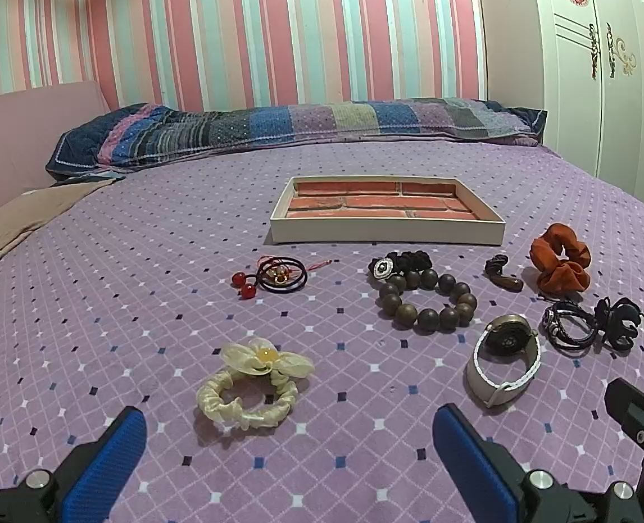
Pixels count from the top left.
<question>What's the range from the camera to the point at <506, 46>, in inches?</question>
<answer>53.7 in.</answer>
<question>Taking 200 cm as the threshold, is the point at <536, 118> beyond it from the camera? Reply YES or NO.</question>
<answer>NO.</answer>
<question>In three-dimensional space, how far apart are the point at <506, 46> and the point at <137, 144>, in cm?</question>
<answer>183.6 cm.</answer>
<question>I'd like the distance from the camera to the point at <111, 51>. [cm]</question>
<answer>149.9 cm.</answer>
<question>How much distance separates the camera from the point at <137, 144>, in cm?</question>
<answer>123.2 cm.</answer>
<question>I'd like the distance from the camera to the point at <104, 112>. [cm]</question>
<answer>159.5 cm.</answer>
